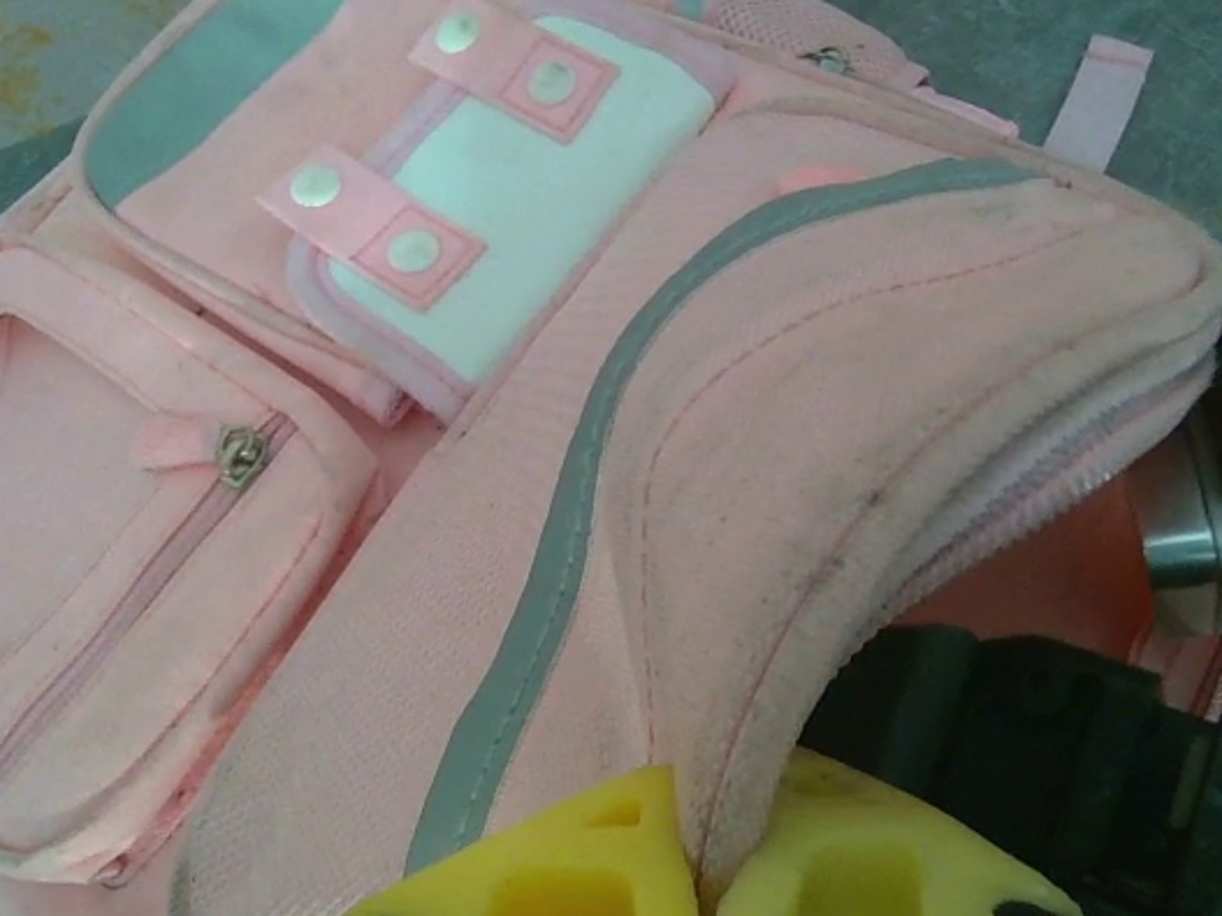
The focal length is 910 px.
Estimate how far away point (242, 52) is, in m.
0.267
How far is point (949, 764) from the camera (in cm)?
10.4
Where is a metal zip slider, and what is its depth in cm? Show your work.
Position in the image: (244, 451)
Opposite edges: (243, 425), (243, 488)
Size in pixels = 488 - 425 = 63 px
Physical size ≈ 1.6 cm
Depth = focal length · physical size / size in pixels = 910 · 1.6 / 63 = 23.1 cm
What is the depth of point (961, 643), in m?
0.106
